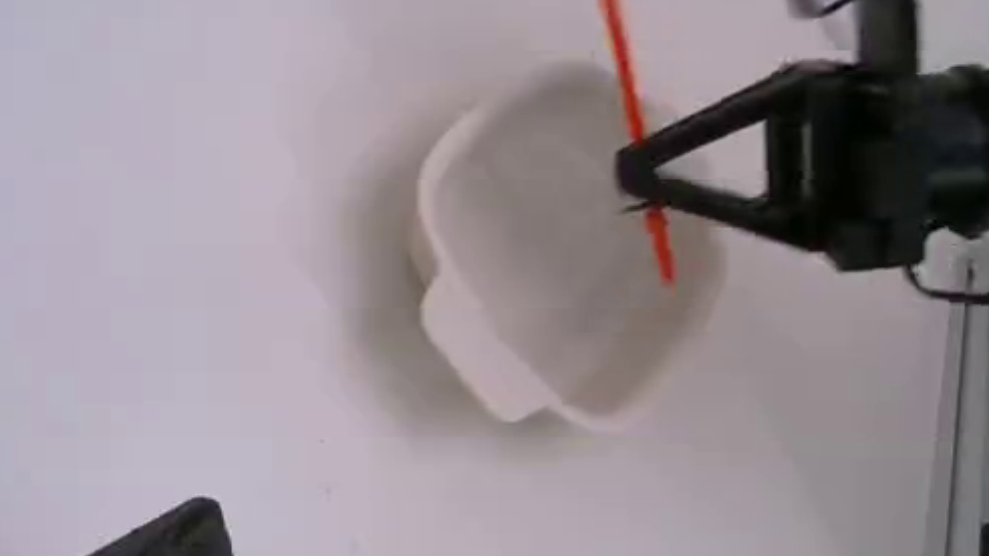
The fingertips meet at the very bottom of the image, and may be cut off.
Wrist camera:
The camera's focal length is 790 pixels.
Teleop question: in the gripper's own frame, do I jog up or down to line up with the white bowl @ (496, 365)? down
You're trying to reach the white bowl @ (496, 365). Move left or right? left
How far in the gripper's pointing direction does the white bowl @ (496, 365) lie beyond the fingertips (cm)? 16.8 cm
